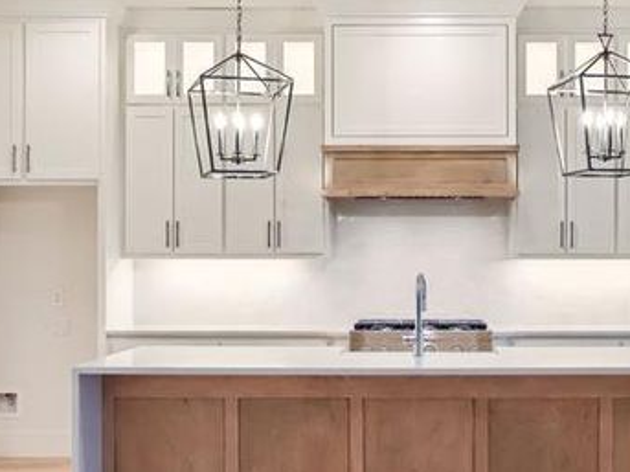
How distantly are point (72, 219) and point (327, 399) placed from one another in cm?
305

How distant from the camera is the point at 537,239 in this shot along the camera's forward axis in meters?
5.99

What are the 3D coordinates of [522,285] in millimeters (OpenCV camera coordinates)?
(1340, 319, 6363)

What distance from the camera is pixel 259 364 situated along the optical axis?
13.3ft

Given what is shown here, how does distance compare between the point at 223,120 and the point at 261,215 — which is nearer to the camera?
the point at 223,120

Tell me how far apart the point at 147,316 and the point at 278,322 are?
0.85 m

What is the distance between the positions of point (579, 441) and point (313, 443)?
1.10 metres

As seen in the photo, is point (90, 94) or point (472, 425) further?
point (90, 94)

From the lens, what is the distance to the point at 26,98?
6137mm

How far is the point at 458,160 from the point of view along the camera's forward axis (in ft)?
19.4

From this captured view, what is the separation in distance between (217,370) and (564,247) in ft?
9.06

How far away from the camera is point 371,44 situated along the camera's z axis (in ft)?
19.6

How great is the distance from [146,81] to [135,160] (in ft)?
1.68

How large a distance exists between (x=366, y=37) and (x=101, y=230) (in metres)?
1.94

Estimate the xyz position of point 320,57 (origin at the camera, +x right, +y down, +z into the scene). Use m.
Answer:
(0.04, -1.09, 6.19)

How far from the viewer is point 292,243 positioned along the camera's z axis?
612 cm

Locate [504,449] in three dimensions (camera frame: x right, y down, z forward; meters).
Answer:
(0.79, 0.88, 4.10)

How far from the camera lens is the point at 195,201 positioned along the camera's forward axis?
616cm

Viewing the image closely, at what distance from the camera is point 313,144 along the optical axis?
618cm

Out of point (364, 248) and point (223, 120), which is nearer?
point (223, 120)

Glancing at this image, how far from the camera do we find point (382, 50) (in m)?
5.97
